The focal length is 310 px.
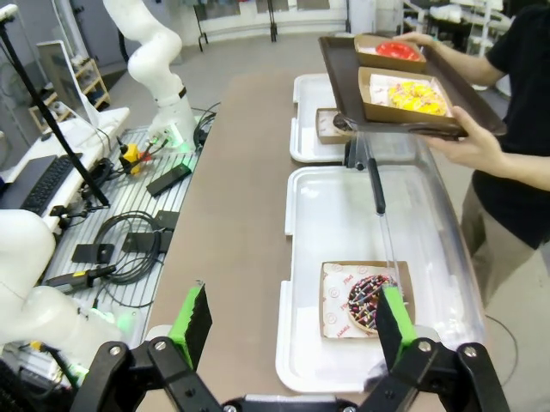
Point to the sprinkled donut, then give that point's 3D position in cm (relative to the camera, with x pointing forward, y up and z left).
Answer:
(369, 302), at (44.8, -13.7, -14.3)

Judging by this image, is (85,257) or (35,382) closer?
(35,382)

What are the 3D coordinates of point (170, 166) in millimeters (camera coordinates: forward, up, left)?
(1023, 158, 361)

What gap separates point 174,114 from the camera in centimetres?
100.1

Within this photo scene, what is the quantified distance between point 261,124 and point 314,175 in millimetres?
287

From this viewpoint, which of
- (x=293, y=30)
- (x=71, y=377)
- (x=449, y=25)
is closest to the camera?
(x=71, y=377)

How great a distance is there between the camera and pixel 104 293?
2.344 feet

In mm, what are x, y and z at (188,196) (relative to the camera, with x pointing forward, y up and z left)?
(707, 37, 203)

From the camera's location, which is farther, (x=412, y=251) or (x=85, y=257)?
(x=85, y=257)

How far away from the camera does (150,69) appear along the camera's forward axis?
802 millimetres

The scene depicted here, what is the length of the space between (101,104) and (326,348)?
12.340 feet

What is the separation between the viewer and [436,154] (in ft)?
6.474

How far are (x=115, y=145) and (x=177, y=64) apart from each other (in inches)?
118.08

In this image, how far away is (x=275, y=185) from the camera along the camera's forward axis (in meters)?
0.691

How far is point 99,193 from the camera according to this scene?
77.8 centimetres

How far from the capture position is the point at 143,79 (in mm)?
825

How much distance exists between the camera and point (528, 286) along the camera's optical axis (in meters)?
1.246

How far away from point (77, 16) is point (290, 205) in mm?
4932
